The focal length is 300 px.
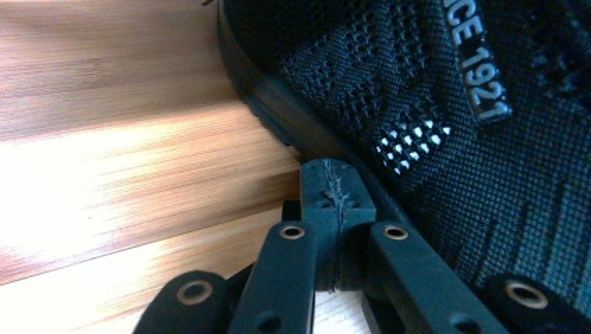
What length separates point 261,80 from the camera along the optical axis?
0.128 m

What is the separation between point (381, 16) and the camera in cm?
8.3

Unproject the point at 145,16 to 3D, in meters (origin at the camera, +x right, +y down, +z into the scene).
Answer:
(-0.086, -0.087, 0.172)

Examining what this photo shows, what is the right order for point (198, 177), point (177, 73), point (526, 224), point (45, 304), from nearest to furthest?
point (526, 224) → point (45, 304) → point (198, 177) → point (177, 73)

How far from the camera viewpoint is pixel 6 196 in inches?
4.45

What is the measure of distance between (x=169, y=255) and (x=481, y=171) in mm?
102

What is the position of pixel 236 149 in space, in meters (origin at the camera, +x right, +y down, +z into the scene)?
(-0.027, -0.008, 0.140)

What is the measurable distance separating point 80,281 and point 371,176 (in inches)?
3.98

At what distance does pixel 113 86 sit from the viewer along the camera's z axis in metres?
0.145

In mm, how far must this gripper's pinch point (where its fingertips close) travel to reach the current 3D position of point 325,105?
30

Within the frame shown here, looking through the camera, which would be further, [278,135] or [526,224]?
[278,135]

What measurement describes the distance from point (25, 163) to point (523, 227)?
0.168 meters

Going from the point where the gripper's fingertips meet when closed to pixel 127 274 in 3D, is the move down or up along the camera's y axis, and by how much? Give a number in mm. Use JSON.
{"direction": "down", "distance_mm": 30}

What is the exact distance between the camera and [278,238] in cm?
6.6

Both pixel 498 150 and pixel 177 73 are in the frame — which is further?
pixel 177 73

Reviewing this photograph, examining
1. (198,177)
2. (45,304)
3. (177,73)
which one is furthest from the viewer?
(177,73)

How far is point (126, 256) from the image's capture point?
0.348 feet

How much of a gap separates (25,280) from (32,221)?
0.89 inches

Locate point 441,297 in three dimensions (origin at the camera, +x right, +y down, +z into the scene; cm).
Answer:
(2.4, 2.2, 5.0)

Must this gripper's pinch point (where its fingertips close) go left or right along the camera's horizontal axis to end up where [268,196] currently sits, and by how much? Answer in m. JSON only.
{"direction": "left", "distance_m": 0.021}

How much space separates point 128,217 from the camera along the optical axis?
0.117 m

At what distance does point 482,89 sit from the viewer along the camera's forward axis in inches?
2.63

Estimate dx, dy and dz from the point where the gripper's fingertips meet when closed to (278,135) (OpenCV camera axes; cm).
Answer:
(-1.8, -2.2, 2.9)

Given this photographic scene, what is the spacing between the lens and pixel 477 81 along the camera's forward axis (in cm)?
6.7

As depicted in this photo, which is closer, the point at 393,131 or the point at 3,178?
the point at 393,131

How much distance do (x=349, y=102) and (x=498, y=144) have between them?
0.140 feet

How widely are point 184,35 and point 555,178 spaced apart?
0.577 feet
